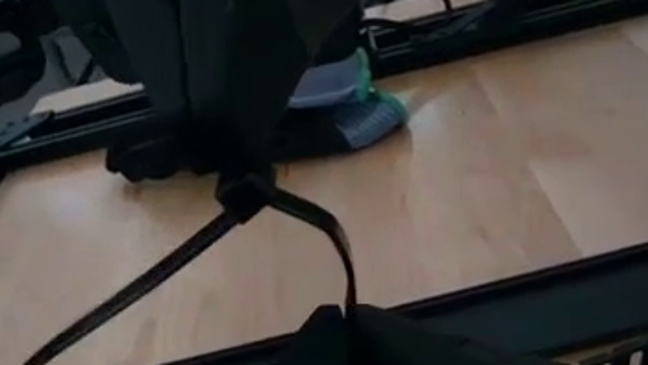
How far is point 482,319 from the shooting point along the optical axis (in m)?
0.318

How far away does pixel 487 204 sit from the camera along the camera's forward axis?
0.394m

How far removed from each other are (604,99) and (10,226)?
0.500 metres

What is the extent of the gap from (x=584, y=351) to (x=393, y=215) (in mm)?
153

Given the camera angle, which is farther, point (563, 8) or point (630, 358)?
point (563, 8)

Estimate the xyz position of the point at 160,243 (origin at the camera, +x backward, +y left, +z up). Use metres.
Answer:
(-0.444, 0.123, -0.046)

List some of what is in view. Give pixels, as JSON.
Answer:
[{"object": "thin black plastic ziptie", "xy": [187, 260]}]

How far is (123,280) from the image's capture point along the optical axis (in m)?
0.419

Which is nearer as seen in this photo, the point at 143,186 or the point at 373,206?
the point at 373,206

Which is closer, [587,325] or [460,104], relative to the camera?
[587,325]

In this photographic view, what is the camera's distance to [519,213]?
38.1 cm

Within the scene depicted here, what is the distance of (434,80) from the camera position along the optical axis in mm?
543

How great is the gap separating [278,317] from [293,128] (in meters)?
0.176

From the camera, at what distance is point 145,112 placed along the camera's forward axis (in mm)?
597

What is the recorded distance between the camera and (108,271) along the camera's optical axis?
1.414 ft

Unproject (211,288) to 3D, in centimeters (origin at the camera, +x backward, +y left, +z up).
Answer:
(-38.9, 7.4, -7.0)

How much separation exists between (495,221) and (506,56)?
0.221 meters

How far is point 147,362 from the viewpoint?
35.0 cm
